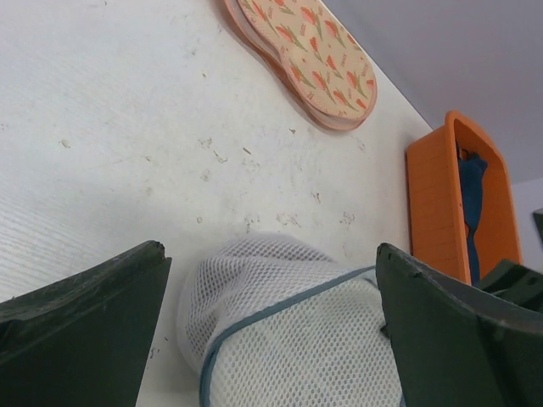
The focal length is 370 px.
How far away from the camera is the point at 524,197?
2.977 feet

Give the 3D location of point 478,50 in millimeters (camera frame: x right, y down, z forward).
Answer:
(373, -275, 645)

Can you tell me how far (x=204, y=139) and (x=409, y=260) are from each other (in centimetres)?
32.2

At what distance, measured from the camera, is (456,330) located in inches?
3.04

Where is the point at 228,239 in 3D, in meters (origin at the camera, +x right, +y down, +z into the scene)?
(-0.045, 0.039, 0.394)

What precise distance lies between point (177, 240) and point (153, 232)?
0.025 metres

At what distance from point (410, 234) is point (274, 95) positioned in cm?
35.4

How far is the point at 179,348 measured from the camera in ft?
1.059

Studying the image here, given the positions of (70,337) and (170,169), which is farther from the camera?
(170,169)

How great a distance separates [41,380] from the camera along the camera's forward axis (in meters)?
0.074

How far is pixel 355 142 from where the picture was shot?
0.597 metres

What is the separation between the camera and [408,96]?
0.779 m

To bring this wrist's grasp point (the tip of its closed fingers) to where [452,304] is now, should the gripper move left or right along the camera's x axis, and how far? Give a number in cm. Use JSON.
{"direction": "right", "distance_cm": 4.2}

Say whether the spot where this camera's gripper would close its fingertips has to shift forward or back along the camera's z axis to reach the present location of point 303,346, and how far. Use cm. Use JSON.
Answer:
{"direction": "forward", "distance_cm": 10.5}

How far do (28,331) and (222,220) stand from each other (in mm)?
324

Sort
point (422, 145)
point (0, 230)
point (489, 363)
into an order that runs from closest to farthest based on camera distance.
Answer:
point (489, 363) < point (0, 230) < point (422, 145)

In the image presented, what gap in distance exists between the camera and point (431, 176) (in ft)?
2.056

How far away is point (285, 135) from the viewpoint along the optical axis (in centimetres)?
48.8

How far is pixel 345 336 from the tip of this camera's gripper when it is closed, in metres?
0.146

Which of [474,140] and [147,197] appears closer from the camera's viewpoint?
[147,197]

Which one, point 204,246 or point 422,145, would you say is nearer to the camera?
point 204,246

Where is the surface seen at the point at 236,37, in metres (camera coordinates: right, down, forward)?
(-0.044, -0.209, 0.466)

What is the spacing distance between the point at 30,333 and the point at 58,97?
29.8cm

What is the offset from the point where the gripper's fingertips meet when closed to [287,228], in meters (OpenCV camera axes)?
(0.020, 0.012, 0.305)

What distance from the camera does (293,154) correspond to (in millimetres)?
490

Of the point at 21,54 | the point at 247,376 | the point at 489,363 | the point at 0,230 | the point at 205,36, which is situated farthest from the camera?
the point at 205,36

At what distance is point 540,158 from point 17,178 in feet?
3.256
